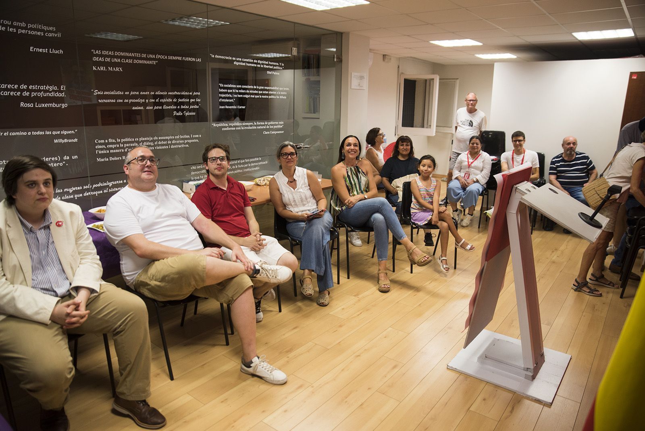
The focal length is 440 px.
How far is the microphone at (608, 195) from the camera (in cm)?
206.2
